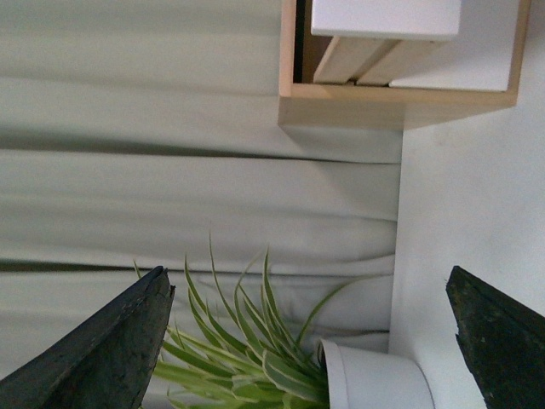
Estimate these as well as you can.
Before approaching the drawer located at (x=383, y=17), how far must I move horizontally and vertically to be lined up?
Right: 4.8 cm / up: 6.6 cm
What is the Euclidean distance from the gripper fingertips to the white pot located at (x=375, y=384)?
41.0 cm
Give the along-axis distance from the fingertip plane to the drawer.
12.4 cm
